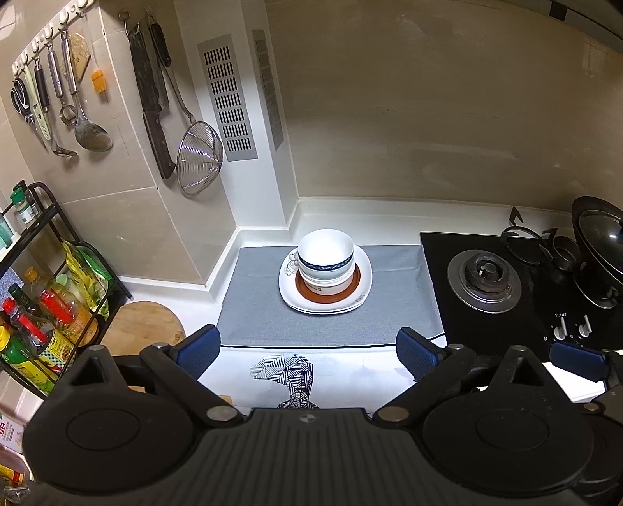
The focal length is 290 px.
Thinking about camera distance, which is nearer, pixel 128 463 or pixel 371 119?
pixel 128 463

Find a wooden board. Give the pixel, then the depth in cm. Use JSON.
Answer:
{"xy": [144, 323], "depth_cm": 63.9}

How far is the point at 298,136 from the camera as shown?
731 millimetres

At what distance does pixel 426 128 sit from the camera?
64.9 centimetres

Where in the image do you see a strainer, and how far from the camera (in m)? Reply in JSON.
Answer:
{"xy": [199, 156], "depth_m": 0.512}

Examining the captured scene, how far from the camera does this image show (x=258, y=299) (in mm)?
667

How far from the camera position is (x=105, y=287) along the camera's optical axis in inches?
24.99

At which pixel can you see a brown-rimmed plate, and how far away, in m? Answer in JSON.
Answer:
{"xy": [352, 286], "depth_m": 0.630}

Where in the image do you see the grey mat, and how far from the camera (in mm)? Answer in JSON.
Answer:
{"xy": [257, 311], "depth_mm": 642}

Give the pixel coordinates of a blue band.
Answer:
(326, 267)

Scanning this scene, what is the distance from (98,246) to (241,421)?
0.783 meters

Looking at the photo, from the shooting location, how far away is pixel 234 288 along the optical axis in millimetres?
699

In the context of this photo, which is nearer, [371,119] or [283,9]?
[283,9]

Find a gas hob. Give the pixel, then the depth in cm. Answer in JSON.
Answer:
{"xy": [483, 276], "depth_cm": 59.4}

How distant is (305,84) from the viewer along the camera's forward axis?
2.047 feet

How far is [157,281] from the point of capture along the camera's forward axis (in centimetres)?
68.2

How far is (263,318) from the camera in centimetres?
62.6

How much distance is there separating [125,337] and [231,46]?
70.8 cm

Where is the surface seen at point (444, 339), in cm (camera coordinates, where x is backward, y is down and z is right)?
(-52.5, 15.4, 26.8)

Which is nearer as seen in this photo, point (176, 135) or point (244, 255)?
point (176, 135)

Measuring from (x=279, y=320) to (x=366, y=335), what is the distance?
18.5 cm

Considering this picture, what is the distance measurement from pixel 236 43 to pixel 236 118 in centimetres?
17.3

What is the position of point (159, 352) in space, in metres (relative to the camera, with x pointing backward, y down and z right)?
(-0.088, 0.031, -0.052)
